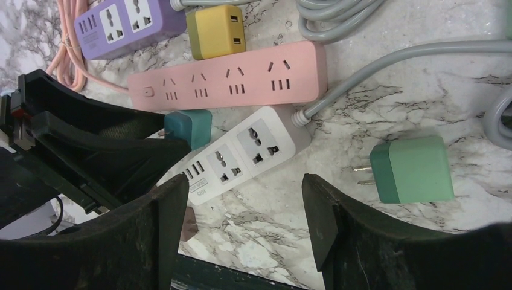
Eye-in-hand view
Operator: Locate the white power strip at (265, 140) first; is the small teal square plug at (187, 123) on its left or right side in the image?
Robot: Left.
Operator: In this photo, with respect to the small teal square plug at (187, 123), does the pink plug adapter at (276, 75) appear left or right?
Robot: Right.
